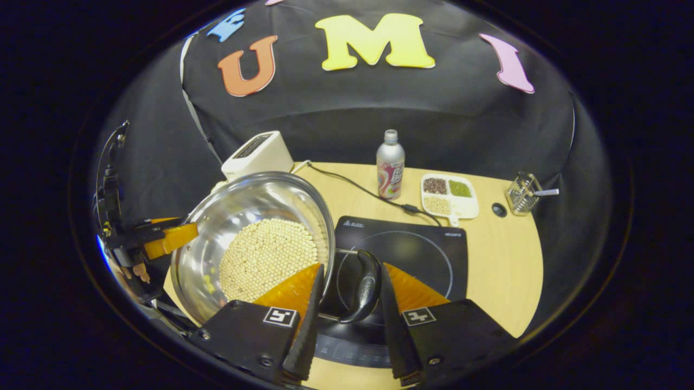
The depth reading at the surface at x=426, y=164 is 62.3 centimetres.
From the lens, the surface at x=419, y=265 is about 27.3 centimetres away.
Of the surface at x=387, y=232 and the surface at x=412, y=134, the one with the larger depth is the surface at x=412, y=134.
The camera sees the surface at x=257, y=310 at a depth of 6.5 centimetres.
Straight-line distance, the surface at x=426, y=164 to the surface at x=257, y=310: 69.6 centimetres.
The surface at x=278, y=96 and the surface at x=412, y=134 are 51.2 centimetres apart.
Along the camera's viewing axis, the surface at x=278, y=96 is 49.9 centimetres out.
